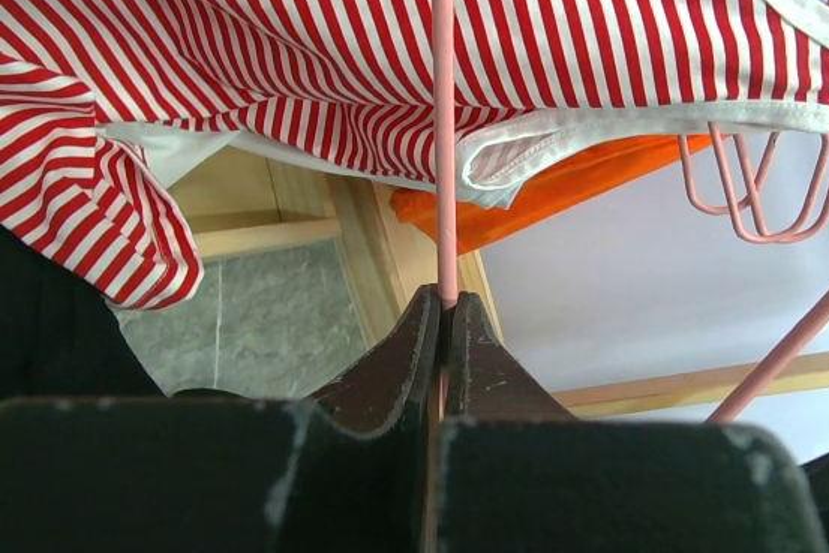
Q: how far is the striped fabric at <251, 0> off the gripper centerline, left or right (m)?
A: 0.088 meters left
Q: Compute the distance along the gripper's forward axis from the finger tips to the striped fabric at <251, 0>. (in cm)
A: 14.1 centimeters
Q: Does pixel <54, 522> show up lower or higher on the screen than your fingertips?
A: lower
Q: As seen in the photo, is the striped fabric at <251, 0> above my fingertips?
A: yes
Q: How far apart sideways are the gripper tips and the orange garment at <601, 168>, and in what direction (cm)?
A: 9.1 centimeters right
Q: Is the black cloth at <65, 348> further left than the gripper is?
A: yes
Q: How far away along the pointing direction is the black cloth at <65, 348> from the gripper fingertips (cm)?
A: 4.4 centimeters
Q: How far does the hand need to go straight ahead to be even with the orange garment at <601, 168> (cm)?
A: 22.0 centimeters
